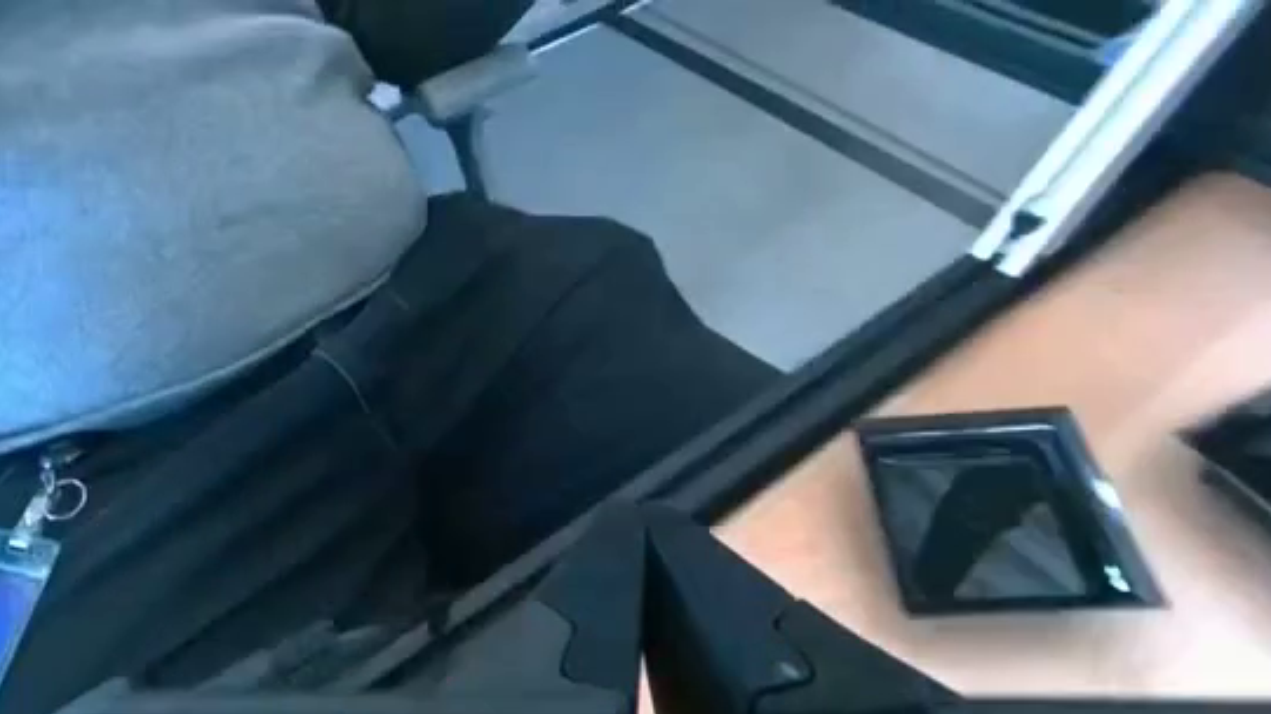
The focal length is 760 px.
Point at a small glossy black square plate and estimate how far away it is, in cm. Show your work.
Pixel: (999, 508)
Edges: (883, 520), (1120, 505)
Span in the image = √((1120 - 883)² + (520 - 505)²) = 237 px
Actual span ≈ 6.0 cm
Distance from the camera = focal length × actual span / span in the image = 760 × 6.0 / 237 = 19.2 cm
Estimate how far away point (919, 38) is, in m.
0.352
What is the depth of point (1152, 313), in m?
0.246
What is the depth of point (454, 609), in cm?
20.6
